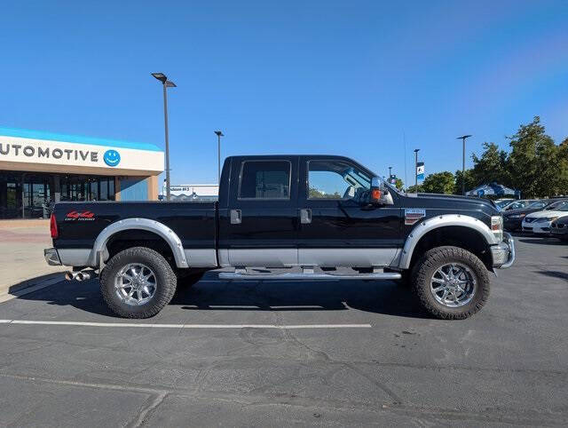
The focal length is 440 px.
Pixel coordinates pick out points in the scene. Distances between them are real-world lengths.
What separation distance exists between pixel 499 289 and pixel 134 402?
20.6 feet

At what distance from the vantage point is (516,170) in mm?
36688

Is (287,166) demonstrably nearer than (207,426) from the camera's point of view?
No

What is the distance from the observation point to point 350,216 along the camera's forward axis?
5.73 m

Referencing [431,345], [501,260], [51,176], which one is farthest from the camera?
[51,176]

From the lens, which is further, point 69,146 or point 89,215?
point 69,146

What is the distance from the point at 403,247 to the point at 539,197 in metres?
37.9

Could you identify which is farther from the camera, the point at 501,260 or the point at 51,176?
the point at 51,176

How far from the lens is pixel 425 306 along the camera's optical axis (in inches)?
222

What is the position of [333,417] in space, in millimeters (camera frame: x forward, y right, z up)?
(3238, 364, -1505)

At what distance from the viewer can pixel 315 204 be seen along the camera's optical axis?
5793mm

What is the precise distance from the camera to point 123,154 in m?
27.5

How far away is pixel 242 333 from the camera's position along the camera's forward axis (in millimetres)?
5234

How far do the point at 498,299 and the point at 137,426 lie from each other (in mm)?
5616

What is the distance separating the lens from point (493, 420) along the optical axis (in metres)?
3.17

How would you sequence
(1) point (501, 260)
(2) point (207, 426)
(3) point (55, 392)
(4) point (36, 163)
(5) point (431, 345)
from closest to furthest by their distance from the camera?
(2) point (207, 426) → (3) point (55, 392) → (5) point (431, 345) → (1) point (501, 260) → (4) point (36, 163)

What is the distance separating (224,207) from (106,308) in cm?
247

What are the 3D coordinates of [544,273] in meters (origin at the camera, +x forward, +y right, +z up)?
(8.99, 5.34, -1.21)

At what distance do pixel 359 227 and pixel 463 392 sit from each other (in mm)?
2531

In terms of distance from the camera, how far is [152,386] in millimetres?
3805

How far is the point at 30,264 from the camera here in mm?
10195

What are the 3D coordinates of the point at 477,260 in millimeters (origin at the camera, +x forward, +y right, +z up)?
(5582, 2458, -593)

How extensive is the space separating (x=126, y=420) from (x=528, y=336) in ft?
14.2
